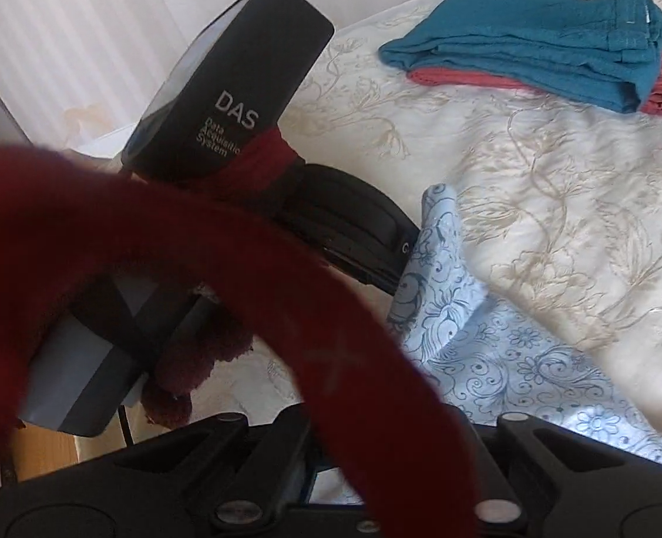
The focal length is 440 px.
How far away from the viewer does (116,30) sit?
1.061 m

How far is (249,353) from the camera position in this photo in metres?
0.294

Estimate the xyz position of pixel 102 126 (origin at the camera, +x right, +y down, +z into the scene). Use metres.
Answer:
(-0.821, -0.506, 1.353)

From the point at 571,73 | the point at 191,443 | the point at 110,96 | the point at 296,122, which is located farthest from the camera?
the point at 110,96

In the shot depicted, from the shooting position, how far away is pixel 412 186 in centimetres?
35.5

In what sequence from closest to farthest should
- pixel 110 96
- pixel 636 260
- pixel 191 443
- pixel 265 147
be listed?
pixel 191 443, pixel 265 147, pixel 636 260, pixel 110 96

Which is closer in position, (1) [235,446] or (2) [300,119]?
(1) [235,446]

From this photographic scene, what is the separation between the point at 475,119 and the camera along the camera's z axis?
1.286 ft

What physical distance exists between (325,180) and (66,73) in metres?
1.513

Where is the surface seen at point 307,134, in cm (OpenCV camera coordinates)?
(-2.6, -14.2, 44.7)

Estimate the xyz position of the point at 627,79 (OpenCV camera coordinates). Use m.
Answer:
(0.266, -0.179, 0.306)

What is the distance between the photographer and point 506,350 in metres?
0.221

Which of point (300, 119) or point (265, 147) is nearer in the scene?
point (265, 147)

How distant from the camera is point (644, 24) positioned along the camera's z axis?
12.79 inches

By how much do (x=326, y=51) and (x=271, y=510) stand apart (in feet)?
1.973

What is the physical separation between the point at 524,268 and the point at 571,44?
0.252 meters

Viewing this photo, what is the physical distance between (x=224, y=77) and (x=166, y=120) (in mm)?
21

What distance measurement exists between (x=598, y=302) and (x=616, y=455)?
0.645 ft

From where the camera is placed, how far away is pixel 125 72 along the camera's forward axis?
3.868 feet

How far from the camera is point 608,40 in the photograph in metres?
0.308

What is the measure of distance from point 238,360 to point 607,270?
0.253 m

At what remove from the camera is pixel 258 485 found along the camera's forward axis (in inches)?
2.55

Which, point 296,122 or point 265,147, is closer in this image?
point 265,147
